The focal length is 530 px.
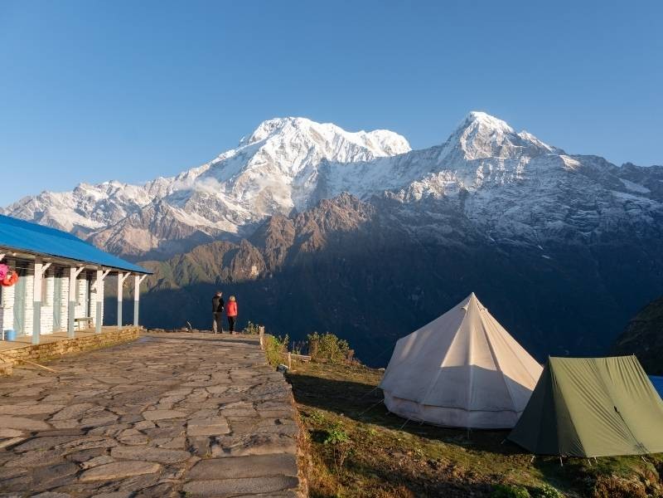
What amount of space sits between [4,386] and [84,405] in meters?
2.50

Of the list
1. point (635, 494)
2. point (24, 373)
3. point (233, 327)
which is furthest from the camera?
point (233, 327)

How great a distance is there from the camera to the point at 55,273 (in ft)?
63.2

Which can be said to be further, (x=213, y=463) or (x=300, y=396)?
(x=300, y=396)

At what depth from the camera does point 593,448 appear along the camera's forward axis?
9.52 m

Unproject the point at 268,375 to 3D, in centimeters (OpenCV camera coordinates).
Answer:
(-122, 246, 1035)

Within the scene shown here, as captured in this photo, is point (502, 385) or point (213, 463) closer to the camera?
point (213, 463)

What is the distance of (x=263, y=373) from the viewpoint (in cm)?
1074

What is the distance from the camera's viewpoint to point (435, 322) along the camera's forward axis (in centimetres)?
1402

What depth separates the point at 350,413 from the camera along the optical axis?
40.1ft

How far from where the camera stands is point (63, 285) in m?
20.0

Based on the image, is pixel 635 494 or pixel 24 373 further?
pixel 24 373

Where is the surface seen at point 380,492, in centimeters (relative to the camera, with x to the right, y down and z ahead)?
(59, 293, 642)

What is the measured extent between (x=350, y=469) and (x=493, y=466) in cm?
304

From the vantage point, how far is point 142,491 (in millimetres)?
4277

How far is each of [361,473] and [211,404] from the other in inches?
89.4

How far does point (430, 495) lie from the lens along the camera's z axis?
713 cm

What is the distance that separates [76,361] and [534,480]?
1009cm

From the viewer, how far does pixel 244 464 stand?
16.1ft

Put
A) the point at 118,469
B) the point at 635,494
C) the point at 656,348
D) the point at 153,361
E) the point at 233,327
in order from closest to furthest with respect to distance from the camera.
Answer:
the point at 118,469, the point at 635,494, the point at 153,361, the point at 233,327, the point at 656,348

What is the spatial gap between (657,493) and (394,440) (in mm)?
4263

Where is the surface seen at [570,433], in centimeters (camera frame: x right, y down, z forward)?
(435, 336, 970)

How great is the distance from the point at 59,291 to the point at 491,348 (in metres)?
15.6
